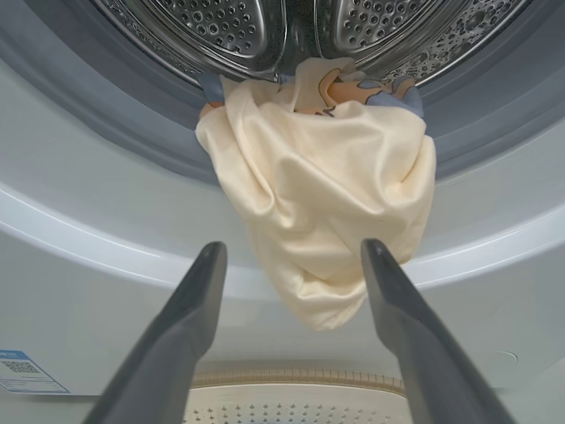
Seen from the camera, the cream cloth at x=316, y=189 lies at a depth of 13.2 centimetres.
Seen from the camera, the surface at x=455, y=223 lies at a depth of 18.9 centimetres.
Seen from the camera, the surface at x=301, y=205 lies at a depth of 13.7 centimetres.
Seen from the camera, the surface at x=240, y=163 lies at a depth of 13.6 centimetres.
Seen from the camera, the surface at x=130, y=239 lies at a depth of 20.0 centimetres.
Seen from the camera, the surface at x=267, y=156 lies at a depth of 13.4 centimetres.
